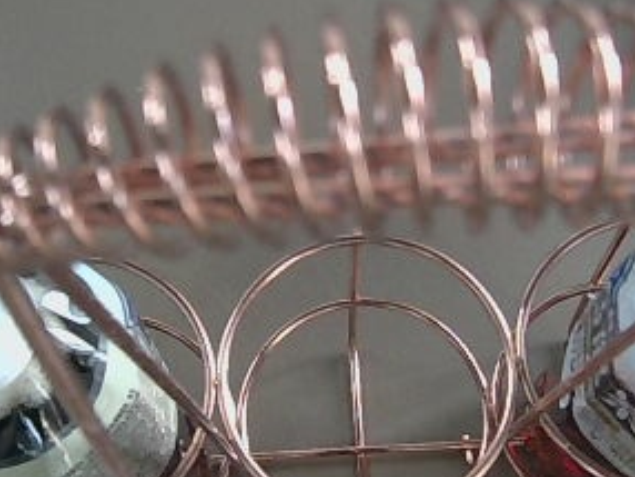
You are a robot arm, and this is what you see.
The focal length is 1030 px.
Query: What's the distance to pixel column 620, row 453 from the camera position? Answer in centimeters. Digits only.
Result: 27.6
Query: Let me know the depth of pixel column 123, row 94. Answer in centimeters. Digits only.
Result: 46.9
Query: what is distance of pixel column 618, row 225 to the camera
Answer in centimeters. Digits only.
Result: 43.6
